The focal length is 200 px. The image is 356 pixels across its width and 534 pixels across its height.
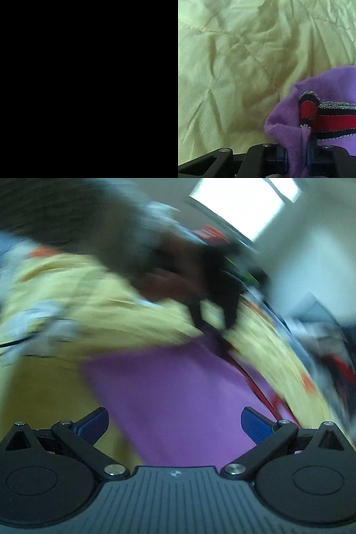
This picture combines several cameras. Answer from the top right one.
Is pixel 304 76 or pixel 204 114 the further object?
pixel 304 76

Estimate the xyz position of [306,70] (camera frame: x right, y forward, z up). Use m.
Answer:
(0.040, 0.201, 0.019)

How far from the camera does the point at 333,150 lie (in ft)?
0.31

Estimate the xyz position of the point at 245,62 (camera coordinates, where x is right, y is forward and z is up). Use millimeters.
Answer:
(-18, 170, 23)

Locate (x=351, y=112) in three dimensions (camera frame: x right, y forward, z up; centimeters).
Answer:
(8.4, 18.5, -2.3)

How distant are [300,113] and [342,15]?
21.9 centimetres

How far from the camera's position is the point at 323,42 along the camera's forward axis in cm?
23.3

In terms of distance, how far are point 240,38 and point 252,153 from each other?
0.375ft

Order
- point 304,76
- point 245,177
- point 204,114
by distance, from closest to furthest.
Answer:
point 245,177, point 204,114, point 304,76

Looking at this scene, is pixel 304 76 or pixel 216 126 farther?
pixel 304 76

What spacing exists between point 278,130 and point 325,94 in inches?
2.91

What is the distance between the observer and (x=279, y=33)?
202mm

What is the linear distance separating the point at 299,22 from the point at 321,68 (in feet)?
0.20

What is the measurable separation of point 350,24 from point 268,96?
0.21 meters

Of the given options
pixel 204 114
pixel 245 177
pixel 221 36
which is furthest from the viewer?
pixel 221 36

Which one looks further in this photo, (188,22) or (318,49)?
(318,49)

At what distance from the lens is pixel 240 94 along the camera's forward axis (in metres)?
0.16

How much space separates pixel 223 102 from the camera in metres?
0.15

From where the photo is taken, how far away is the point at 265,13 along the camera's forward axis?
20.4 cm

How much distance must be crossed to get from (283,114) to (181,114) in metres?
0.07

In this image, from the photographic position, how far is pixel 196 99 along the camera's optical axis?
138 millimetres

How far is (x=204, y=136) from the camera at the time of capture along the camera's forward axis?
0.431 ft

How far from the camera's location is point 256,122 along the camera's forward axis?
154mm
